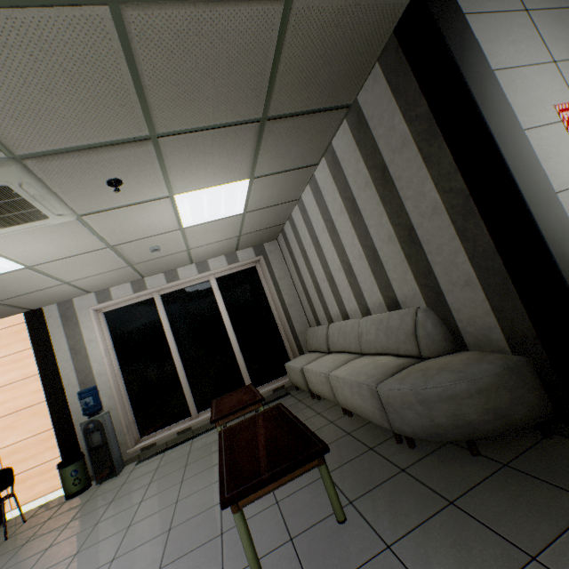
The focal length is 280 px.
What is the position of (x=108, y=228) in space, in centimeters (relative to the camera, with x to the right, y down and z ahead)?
(-220, -69, 355)

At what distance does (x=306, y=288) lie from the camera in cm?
595

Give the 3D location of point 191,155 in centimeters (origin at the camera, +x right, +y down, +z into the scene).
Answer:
(-91, -127, 279)

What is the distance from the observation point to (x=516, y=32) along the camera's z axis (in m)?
2.18

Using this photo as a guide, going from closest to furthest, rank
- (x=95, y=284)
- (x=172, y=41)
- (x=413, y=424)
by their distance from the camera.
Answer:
(x=172, y=41) < (x=413, y=424) < (x=95, y=284)

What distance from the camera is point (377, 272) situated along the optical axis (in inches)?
137

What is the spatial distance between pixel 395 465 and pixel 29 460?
20.0 feet

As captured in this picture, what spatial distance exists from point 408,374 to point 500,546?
3.97 ft

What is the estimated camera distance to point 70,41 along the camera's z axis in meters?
1.55

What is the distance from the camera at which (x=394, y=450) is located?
2.61m

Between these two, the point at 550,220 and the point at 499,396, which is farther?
the point at 499,396

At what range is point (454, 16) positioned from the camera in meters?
2.00

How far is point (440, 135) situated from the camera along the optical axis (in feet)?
7.18

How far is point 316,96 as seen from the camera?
104 inches

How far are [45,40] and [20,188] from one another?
1.34 m

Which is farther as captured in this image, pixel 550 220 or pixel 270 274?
pixel 270 274

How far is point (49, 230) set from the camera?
314 cm

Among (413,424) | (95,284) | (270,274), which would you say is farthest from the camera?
(270,274)

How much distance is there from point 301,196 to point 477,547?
441 centimetres

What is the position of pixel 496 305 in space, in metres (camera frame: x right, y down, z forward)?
(1.64, 0.16, 2.20)

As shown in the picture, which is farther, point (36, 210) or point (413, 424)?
point (36, 210)

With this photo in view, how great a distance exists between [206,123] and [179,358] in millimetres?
4743

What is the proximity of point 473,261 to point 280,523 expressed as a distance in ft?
8.39
